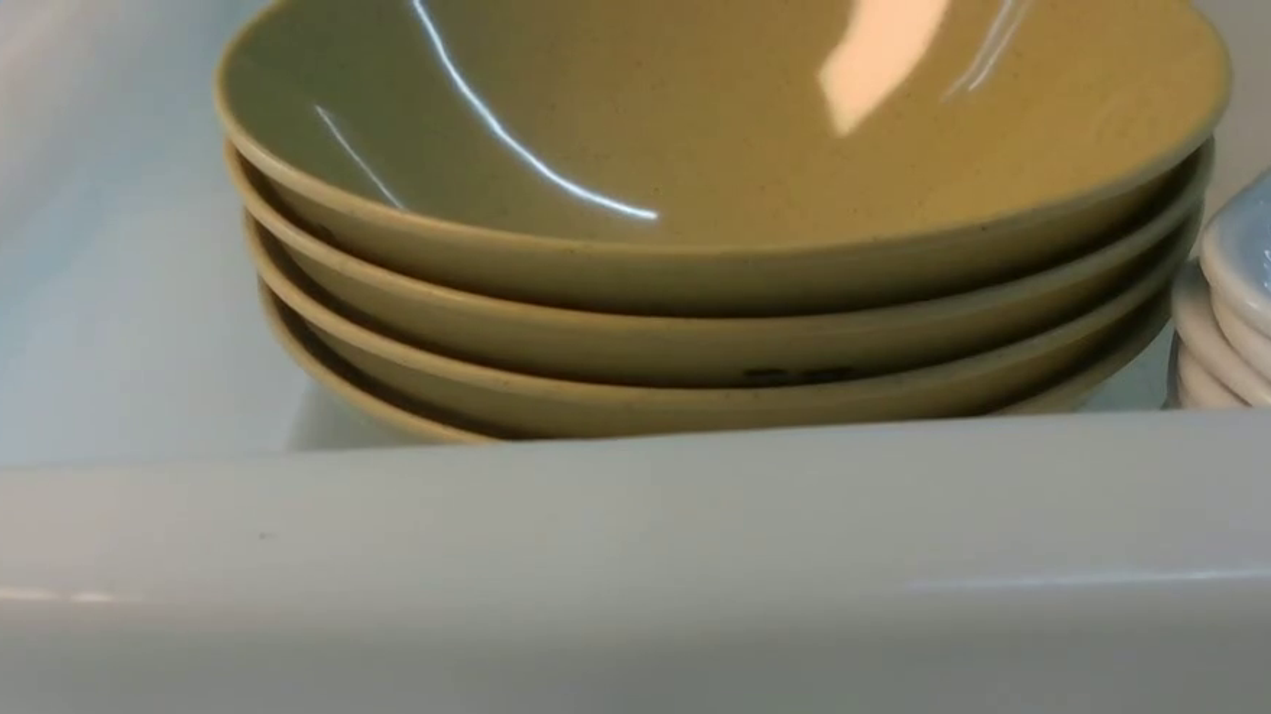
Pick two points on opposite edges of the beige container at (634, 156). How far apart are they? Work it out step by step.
True span ~ 17.2 cm
Opposite edges: (245, 157), (1186, 157)
Apparent span = 1186 - 245 = 941 px
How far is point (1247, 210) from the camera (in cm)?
24.6
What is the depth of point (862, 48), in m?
0.348
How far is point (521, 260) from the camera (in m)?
0.232
